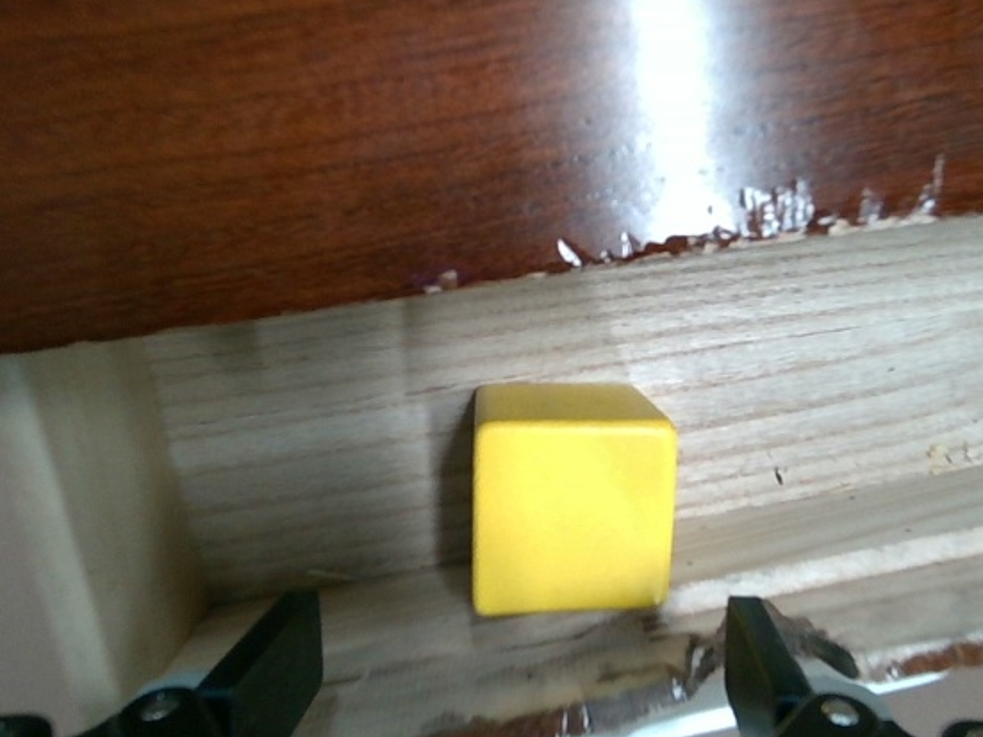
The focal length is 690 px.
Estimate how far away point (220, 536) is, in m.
0.205
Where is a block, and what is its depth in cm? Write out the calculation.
Location: (577, 461)
Endpoints: (475, 499), (673, 499)
Apparent span = 673 - 475 = 198 px
Real span ≈ 4.9 cm
Depth = focal length × real span / apparent span = 690 × 4.9 / 198 = 17.1 cm
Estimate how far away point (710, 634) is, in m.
0.175
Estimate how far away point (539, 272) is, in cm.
11.9
